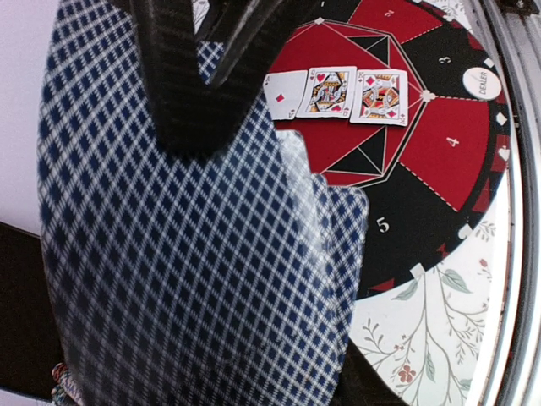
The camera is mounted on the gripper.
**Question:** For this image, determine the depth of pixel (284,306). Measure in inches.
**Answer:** 2.5 inches.

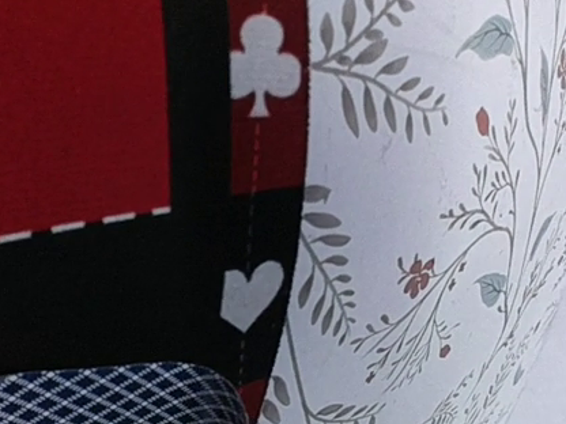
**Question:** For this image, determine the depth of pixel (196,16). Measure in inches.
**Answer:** 2.4 inches.

